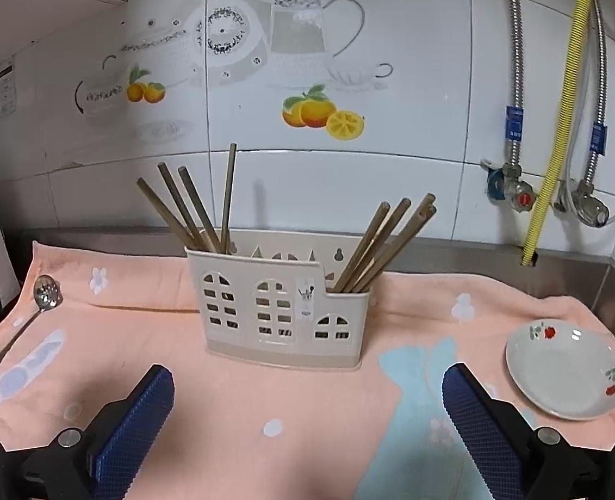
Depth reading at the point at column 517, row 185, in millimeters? About 322 mm.
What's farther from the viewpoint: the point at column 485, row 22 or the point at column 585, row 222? The point at column 585, row 222.
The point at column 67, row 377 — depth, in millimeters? About 326 mm.
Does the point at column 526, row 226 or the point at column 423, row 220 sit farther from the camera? The point at column 526, row 226.
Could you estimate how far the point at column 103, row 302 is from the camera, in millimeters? About 465 mm.
